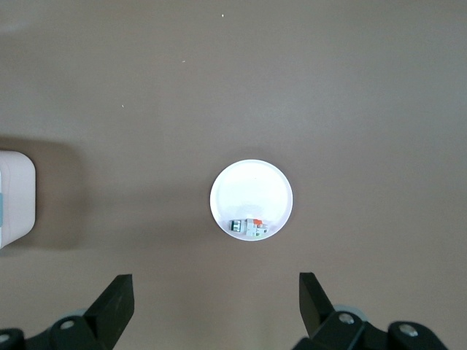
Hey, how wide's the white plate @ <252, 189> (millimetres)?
Around 184 mm.
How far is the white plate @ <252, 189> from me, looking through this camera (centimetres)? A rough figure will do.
Around 64 cm.
